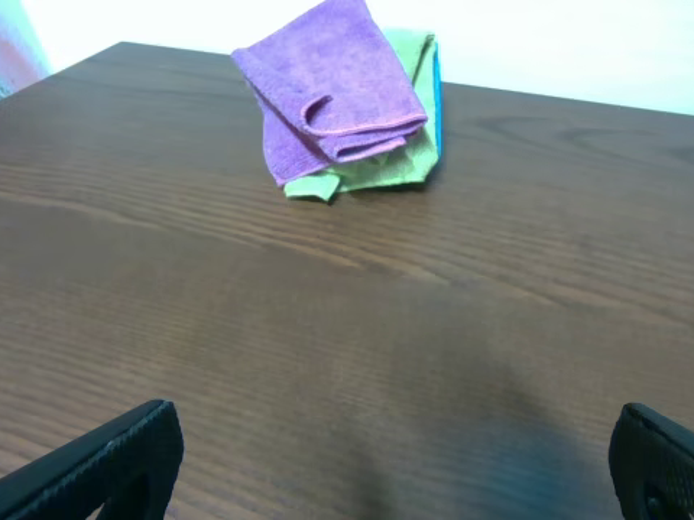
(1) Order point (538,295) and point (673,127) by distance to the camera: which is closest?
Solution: point (538,295)
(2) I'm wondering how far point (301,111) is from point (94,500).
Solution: roughly 290 mm
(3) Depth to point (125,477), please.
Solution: roughly 81 mm
